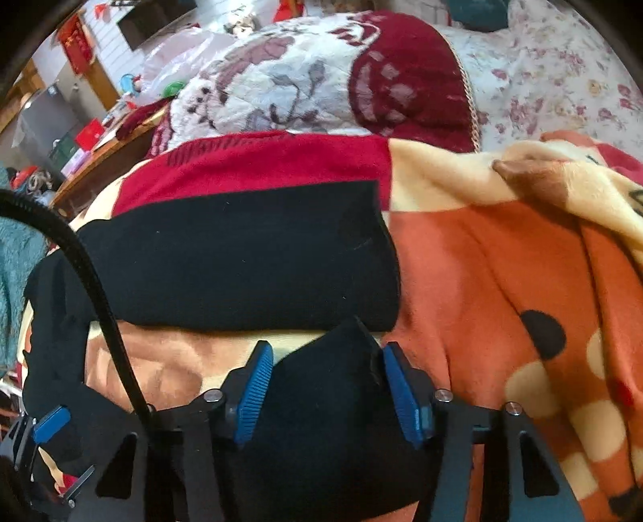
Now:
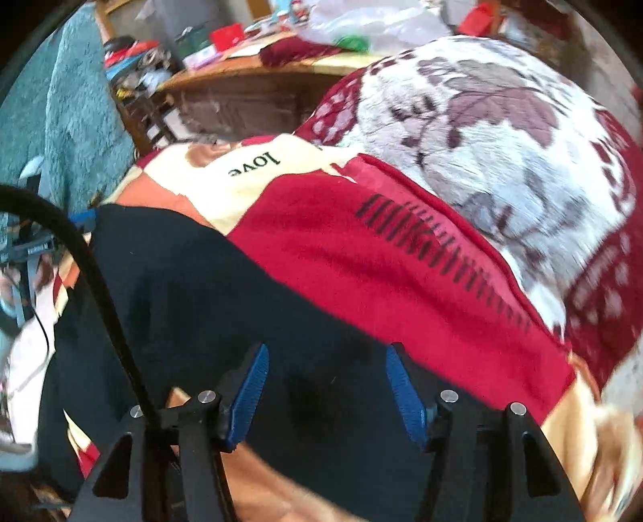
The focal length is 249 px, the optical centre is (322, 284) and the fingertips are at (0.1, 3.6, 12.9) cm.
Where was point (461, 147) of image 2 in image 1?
[228, 98]
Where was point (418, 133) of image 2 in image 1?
[204, 111]
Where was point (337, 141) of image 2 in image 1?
[165, 150]
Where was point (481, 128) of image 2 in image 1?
[236, 79]
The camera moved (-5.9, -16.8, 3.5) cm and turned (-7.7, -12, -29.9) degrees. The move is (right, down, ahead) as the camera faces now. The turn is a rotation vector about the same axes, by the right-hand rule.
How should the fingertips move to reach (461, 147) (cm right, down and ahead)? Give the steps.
Match in image 1: (228, 98)
Lens distortion: too large to triangulate
Depth by eye: about 18.0 cm
Right of the camera: about 13.0 cm
Down from the camera: about -12.9 cm
Offset = (right, down, depth) - fingertips = (13.0, -12.9, 18.0) - (0.1, 3.6, 12.9) = (12.9, -16.5, 5.1) cm
Would the fingertips close on that exact spot? no
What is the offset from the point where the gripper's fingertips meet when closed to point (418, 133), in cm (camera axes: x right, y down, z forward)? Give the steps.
Match in image 1: (204, 111)
Lens distortion: too large to triangulate
Depth by eye: about 20.2 cm
Right of the camera: about 9.6 cm
Down from the camera: about -15.2 cm
Offset = (right, down, depth) - fingertips = (9.6, -15.2, 20.2) - (0.1, 3.6, 12.9) = (9.5, -18.8, 7.3) cm
Would the fingertips close on that exact spot? no
